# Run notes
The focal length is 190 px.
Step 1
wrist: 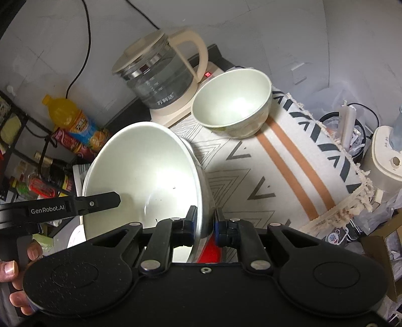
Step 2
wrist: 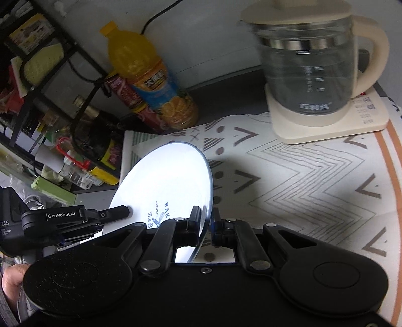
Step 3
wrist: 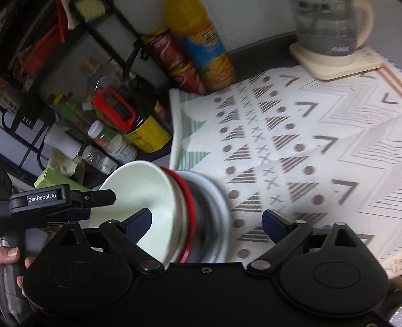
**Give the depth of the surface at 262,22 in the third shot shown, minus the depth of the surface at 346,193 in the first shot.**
125 mm

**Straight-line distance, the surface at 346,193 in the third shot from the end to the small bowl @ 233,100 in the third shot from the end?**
283 mm

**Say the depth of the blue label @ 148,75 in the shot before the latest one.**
296 mm

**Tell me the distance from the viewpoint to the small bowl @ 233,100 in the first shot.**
376 mm

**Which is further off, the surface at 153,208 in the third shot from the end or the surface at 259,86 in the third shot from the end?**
The surface at 259,86 in the third shot from the end

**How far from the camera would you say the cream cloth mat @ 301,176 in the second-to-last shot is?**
253 mm

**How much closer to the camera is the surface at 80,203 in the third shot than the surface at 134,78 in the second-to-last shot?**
144 mm

